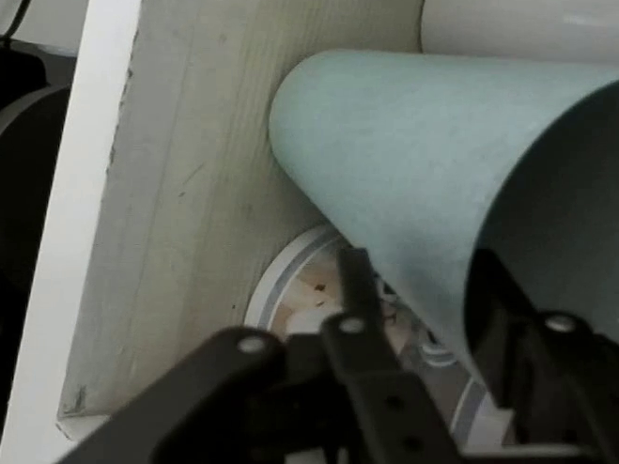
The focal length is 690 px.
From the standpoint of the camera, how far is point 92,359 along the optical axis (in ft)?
0.77

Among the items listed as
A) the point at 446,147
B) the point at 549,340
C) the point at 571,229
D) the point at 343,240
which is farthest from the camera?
the point at 343,240

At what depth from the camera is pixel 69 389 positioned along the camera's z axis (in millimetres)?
232

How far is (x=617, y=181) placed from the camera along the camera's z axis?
195 millimetres

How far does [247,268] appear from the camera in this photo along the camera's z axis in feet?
0.89

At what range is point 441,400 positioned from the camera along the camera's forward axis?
0.22 m

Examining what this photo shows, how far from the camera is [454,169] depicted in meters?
0.15

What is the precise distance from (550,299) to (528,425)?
0.282 feet

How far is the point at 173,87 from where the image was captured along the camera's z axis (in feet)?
0.75

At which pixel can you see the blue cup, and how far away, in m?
(422,126), 0.171 m

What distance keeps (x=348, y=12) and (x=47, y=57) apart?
13.45 inches

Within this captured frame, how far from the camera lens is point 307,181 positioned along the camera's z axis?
22.8 cm

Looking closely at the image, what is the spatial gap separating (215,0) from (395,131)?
0.302 ft

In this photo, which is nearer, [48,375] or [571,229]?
[571,229]

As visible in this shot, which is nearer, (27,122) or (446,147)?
(446,147)

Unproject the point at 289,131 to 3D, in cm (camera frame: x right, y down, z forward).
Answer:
(-0.7, -3.5, 23.7)

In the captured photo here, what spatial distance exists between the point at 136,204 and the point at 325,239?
0.08 m

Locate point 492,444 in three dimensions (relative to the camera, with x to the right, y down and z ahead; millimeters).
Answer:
(55, 64, 209)
